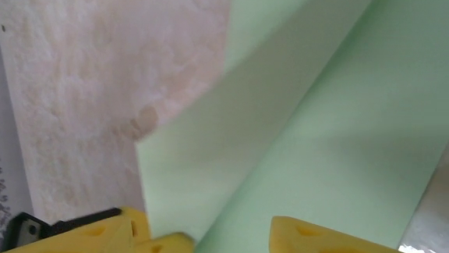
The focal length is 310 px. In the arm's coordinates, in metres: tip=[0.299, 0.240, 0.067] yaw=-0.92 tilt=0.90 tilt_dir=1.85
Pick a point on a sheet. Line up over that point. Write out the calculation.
Sheet: at (324, 120)
Going straight down, the gripper lands at: (301, 184)
Error right in the image ≈ 0.010 m
Error up in the image ≈ 0.029 m
Image right, in the arm's axes = (cos(yaw), sin(yaw)) = (cos(-0.92), sin(-0.92)) = (0.606, -0.796)
Image up, in the arm's axes = (-sin(yaw), cos(yaw)) = (0.796, 0.606)
Move = error right × image right + error up × image up = 0.010 × (0.606, -0.796) + 0.029 × (0.796, 0.606) = (0.029, 0.010) m
Target = tip + move = (0.299, 0.240) + (0.029, 0.010) = (0.328, 0.250) m
Distance to move = √(0.029² + 0.010²) = 0.031 m
Lined up to begin with (within 0.02 m)? 0.031 ≥ 0.02, so no
